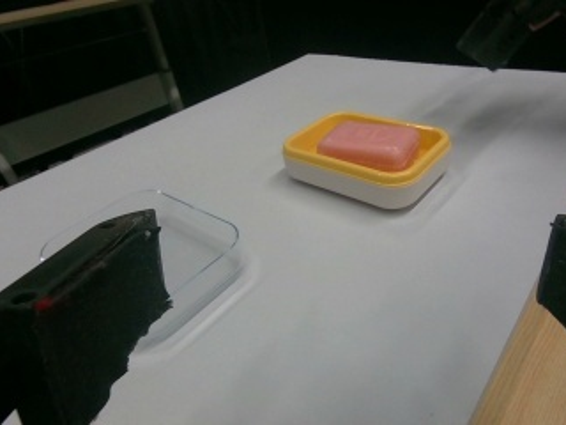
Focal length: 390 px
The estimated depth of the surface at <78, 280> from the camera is 7 centimetres.
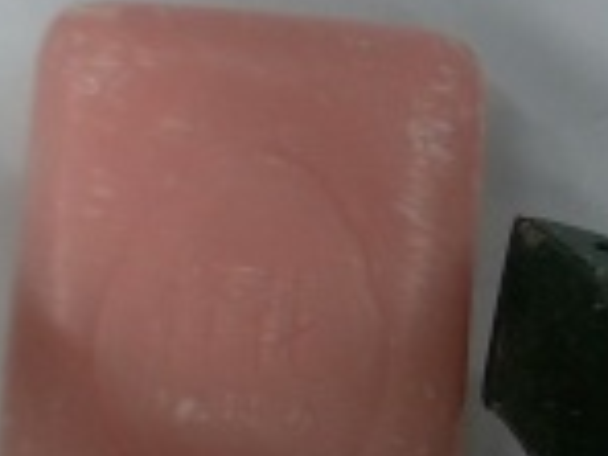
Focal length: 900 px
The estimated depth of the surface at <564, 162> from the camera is 14 centimetres.
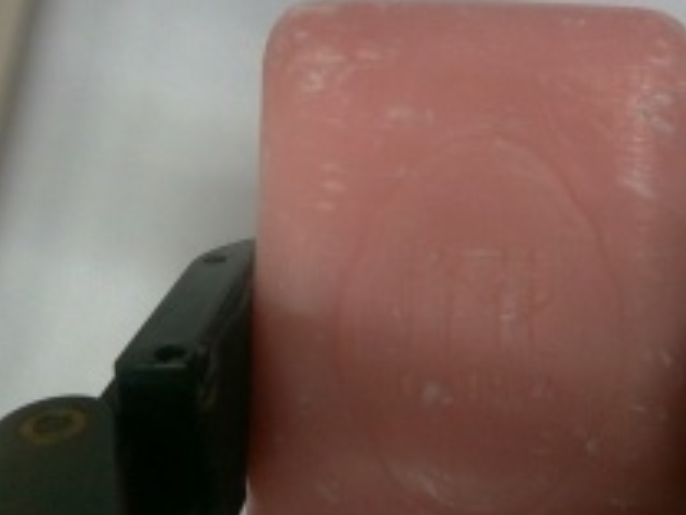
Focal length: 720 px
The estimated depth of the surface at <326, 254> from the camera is 8 centimetres.
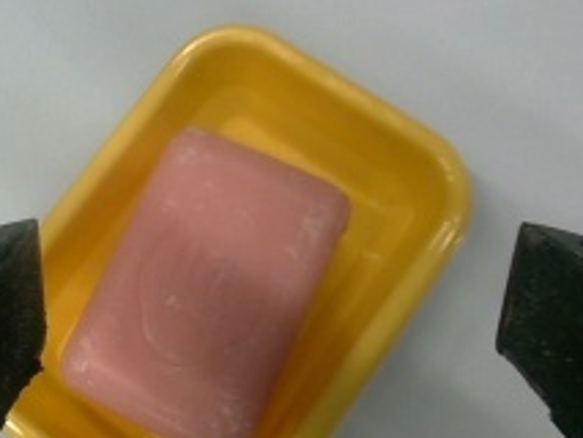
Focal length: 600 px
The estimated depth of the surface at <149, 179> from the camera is 16 centimetres.
